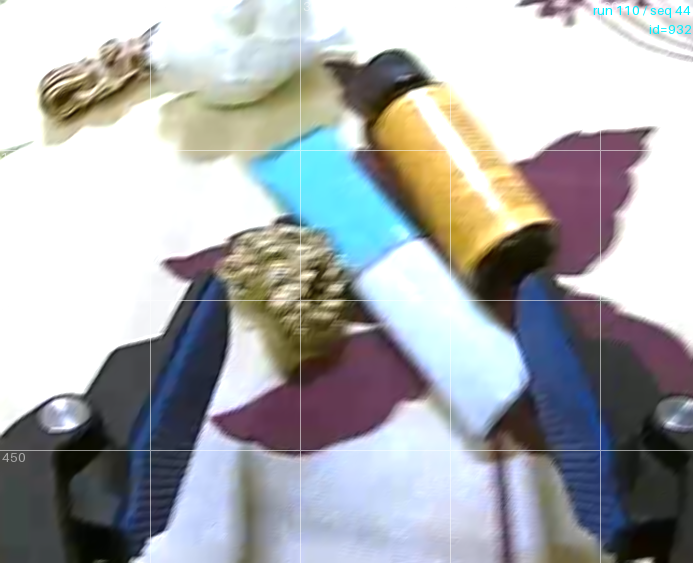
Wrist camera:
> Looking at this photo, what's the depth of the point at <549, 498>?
12.7 centimetres.
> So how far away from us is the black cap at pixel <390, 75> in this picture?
16.4 centimetres.
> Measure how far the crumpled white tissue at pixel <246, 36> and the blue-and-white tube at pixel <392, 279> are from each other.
7.8 centimetres.
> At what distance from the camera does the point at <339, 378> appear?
14.6 centimetres.
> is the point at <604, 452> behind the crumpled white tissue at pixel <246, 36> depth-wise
No.
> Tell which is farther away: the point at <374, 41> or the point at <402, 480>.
The point at <374, 41>.
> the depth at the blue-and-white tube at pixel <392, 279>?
14.8 centimetres.
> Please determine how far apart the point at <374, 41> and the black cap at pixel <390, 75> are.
4.0 centimetres.
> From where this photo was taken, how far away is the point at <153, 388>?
8.9 centimetres.
